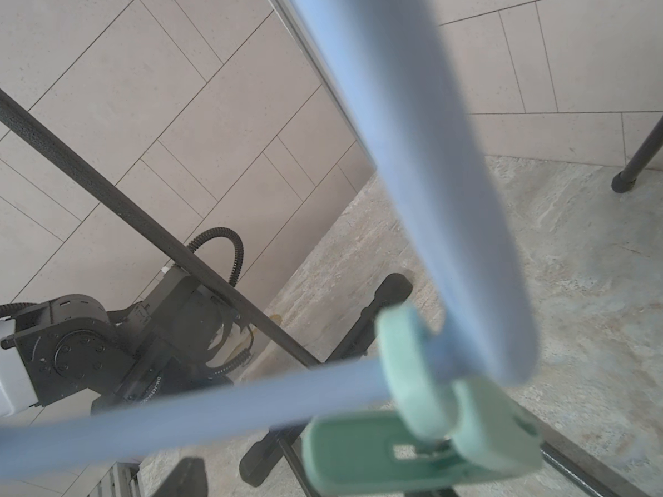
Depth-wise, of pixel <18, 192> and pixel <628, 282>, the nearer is pixel <628, 282>.
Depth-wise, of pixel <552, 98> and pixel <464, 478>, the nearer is pixel <464, 478>.
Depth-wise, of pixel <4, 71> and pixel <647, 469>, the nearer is pixel <647, 469>.
